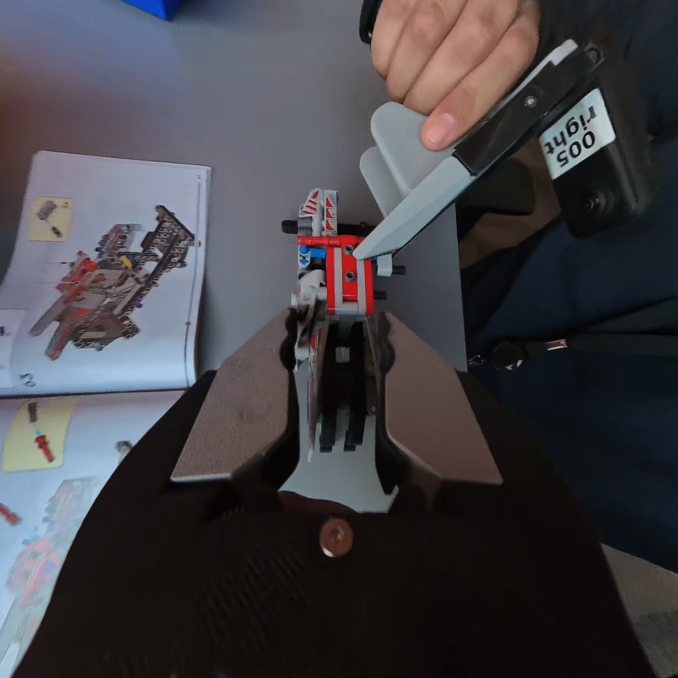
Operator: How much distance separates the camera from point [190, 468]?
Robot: 0.065 m
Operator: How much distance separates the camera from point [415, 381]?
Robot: 0.089 m
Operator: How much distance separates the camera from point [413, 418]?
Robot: 0.077 m
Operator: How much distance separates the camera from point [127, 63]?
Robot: 0.259 m
